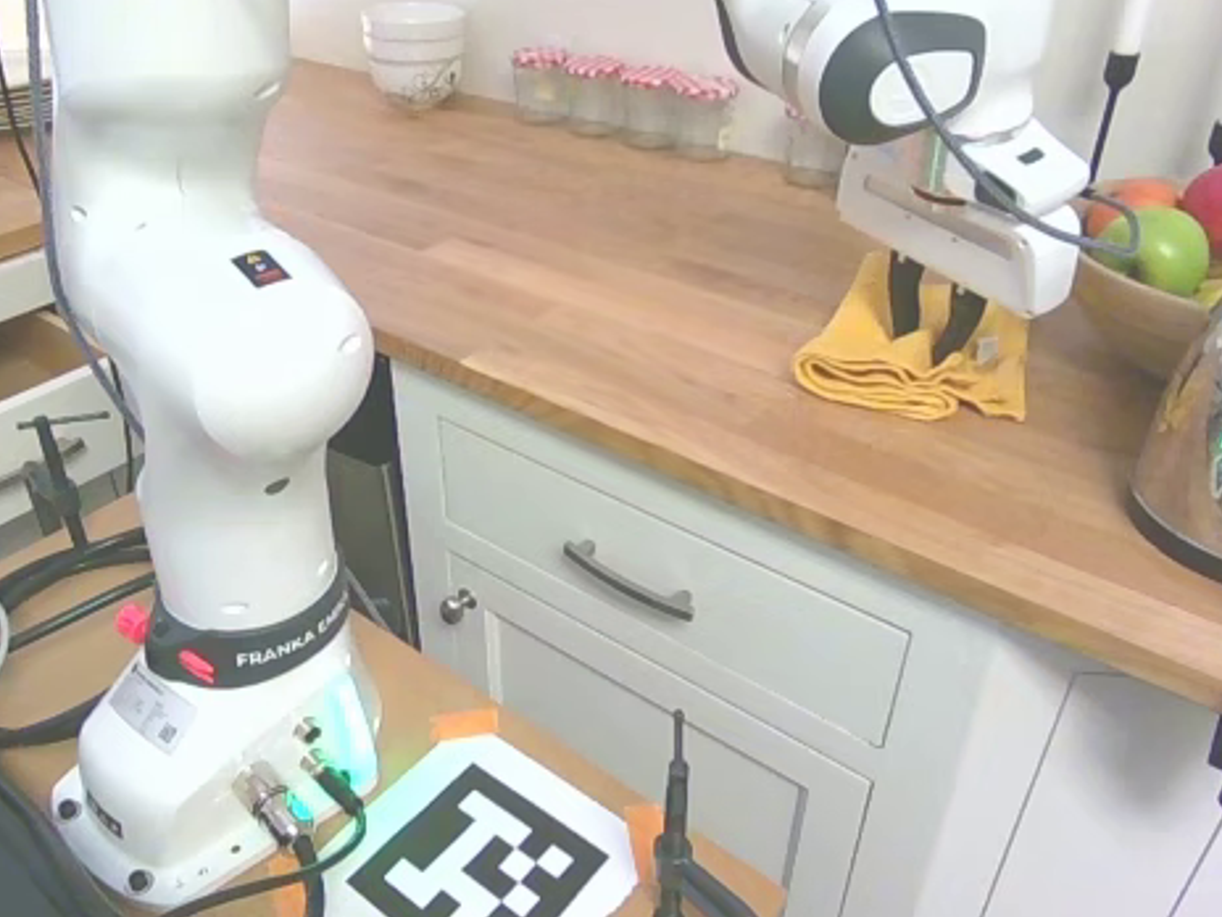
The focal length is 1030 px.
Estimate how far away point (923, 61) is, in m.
0.619
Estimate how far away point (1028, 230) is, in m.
0.683
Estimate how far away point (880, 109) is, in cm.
63.3
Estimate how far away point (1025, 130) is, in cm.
69.1
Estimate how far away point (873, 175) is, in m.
0.799
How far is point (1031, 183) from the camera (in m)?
0.673
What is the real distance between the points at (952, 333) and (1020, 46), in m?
0.229
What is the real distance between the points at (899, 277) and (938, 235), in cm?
6.8
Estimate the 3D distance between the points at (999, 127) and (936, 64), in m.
0.090
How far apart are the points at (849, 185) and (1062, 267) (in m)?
0.183
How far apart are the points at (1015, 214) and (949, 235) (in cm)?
7.6
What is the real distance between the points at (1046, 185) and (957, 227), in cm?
8.1
